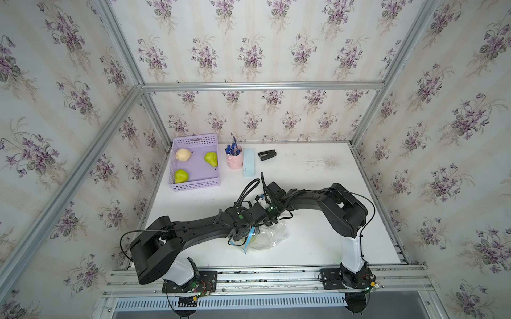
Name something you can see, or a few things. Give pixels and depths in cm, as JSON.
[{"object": "black stapler", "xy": [267, 154], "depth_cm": 113.4}, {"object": "blue pens bundle", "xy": [233, 150], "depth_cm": 107.4}]
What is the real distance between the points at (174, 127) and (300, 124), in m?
0.76
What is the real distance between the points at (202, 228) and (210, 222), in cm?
2.9
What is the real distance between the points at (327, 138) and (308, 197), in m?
0.77
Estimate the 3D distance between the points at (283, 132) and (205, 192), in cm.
59.1
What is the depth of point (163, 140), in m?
1.21
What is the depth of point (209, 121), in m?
1.16
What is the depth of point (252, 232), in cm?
70.5
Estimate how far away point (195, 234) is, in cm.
47.7
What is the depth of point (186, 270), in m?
0.59
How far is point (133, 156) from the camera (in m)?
0.93
